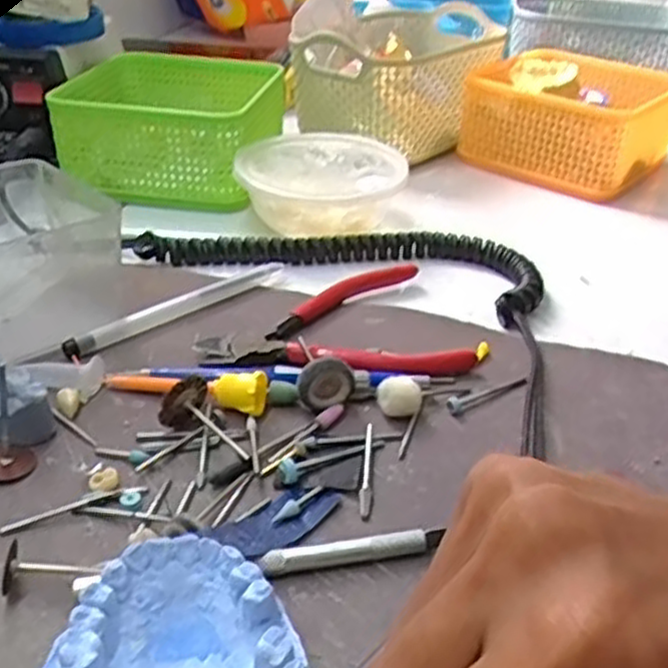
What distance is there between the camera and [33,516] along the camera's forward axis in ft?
0.912

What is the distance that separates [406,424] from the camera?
1.074 ft

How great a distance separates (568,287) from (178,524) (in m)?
0.404

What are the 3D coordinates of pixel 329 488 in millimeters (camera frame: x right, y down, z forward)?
(-1, 58, 290)

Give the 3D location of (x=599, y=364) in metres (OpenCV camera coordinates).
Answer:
(0.129, 0.015, 0.372)

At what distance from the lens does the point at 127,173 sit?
50.1cm

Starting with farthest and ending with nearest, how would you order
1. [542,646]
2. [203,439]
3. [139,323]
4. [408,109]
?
[408,109]
[139,323]
[203,439]
[542,646]

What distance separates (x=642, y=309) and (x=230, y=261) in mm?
308

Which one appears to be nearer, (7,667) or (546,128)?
(7,667)

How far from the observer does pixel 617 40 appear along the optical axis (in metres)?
0.677

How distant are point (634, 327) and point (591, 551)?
464 millimetres

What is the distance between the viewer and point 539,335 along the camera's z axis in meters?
0.400

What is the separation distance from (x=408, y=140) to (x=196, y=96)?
0.164m

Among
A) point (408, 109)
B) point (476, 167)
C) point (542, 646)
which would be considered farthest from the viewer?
point (476, 167)

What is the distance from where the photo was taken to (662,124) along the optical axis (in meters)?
0.603

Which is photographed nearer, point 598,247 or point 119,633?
point 119,633

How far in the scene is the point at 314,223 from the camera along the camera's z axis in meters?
0.445

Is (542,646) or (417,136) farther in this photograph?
(417,136)

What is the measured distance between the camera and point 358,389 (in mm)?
341

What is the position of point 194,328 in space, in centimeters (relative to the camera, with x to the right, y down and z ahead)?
(-6.9, -0.2, 38.3)

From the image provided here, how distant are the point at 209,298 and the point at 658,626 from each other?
305 millimetres

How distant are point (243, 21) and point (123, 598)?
0.767m

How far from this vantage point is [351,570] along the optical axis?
0.261 metres
